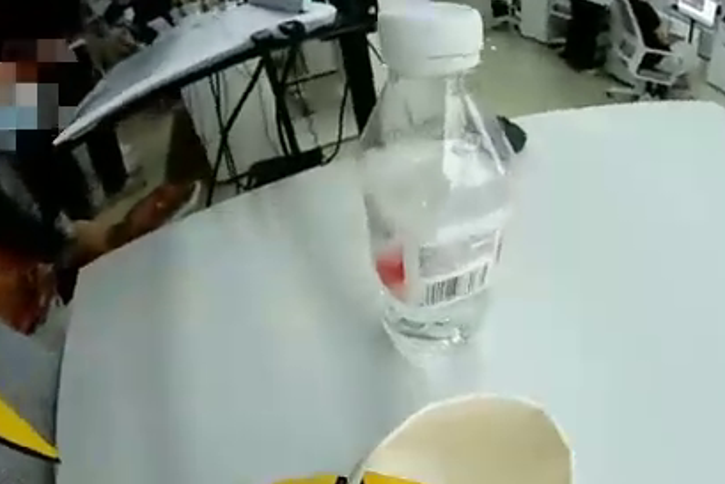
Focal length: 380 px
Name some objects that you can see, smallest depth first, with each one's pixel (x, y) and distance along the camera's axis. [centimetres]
clear plastic bottle: [435, 167], 10.9 cm
white desk: [204, 41], 27.8 cm

